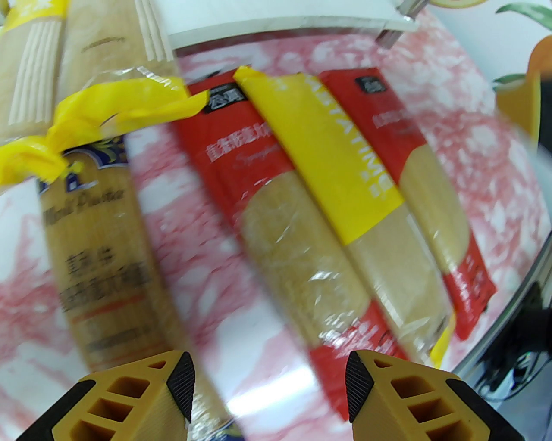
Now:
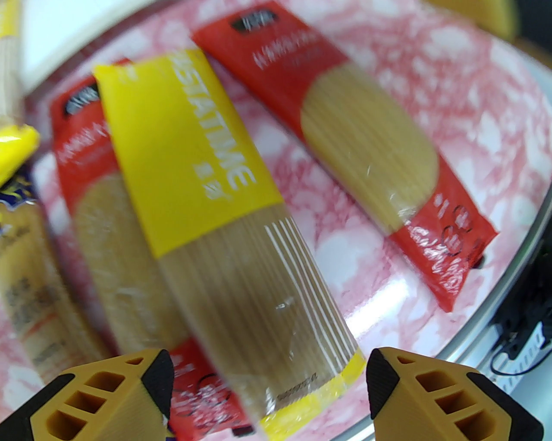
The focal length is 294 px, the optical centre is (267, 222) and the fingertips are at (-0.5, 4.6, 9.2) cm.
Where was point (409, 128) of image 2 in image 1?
[455, 204]
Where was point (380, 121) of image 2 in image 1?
[444, 194]
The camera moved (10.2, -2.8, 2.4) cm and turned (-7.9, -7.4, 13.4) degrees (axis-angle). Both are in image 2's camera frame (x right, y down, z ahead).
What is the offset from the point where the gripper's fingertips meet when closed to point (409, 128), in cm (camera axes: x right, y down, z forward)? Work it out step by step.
In image 1: (455, 204)
Lens distortion: too large to triangulate
Depth by eye ≈ 18.3 cm
Right of the camera ≈ 10.2 cm
Down from the camera ≈ -6.7 cm
Offset = (right, down, depth) − fingertips = (10.2, -6.7, 18.3) − (-0.5, 4.6, 9.2) = (10.7, -11.3, 9.1) cm
If I closed now, would that point be between the fingertips? no
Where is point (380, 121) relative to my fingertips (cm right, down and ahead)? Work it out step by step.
In image 1: (444, 194)
Lens distortion: too large to triangulate
Depth by eye ≈ 17.8 cm
Right of the camera ≈ 7.6 cm
Down from the camera ≈ -6.8 cm
Offset = (right, down, depth) − fingertips = (7.6, -6.8, 17.8) − (-0.5, 4.6, 9.2) = (8.1, -11.4, 8.6) cm
If I closed now, would that point be between the fingertips? no
